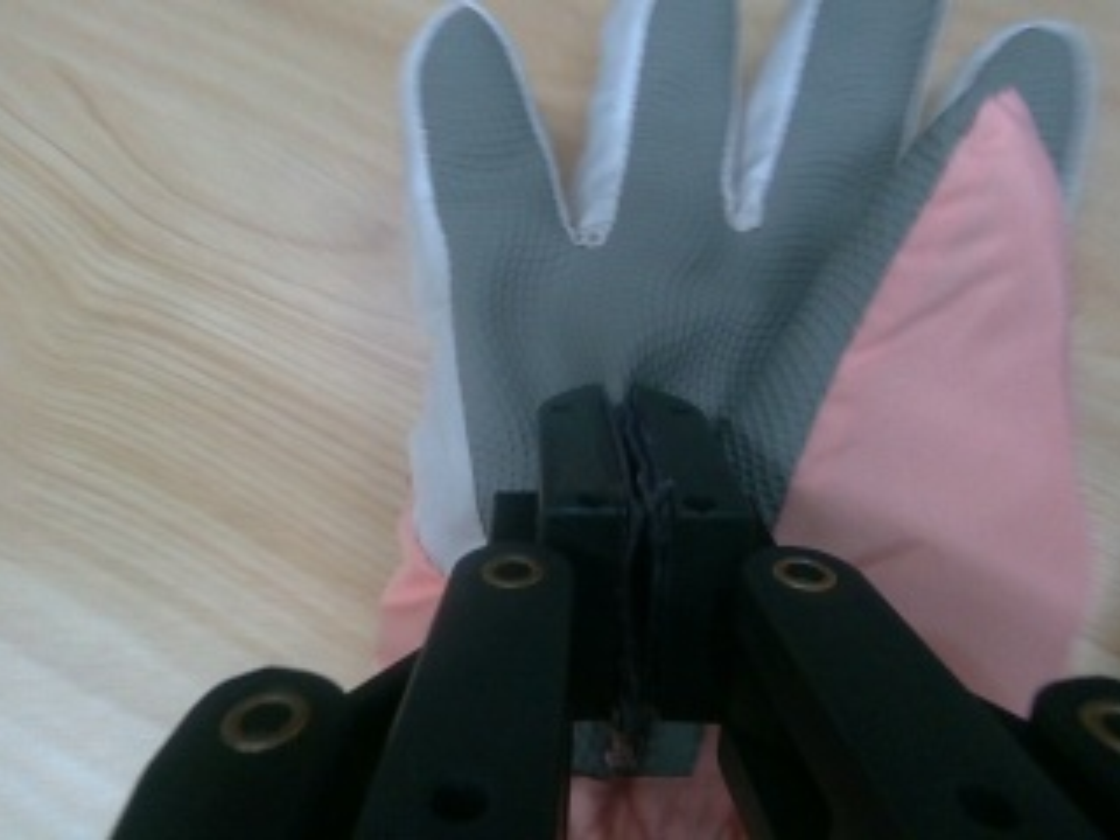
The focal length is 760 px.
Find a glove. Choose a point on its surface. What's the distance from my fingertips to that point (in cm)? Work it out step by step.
Where the fingertips would meet: pixel (597, 463), depth ≈ 11.2 cm
Glove: pixel (792, 267), depth ≈ 16.1 cm
Forward = object depth - fingertip depth = 16.1 - 11.2 = 4.9 cm
Right of the fingertips ≈ 4.5 cm
Down from the fingertips ≈ -3.9 cm
Straight-line distance = √(forward² + right² + down²) = √(4.9² + 4.5² + (-3.9)²) = 7.7 cm
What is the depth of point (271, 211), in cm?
17.0
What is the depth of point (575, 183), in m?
0.169
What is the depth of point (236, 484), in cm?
14.9
